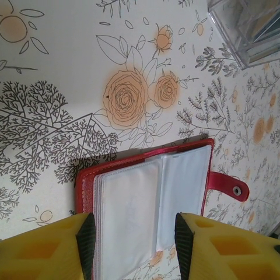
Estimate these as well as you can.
Question: Would a 0.1 m advance of the TCP along its approach vector fall short of the card holder @ (147, 193)? Answer yes or no.
Answer: no

Question: sideways offset the card holder @ (147, 193) vs gripper
[m]
Answer: Estimate: 0.011 m to the right.

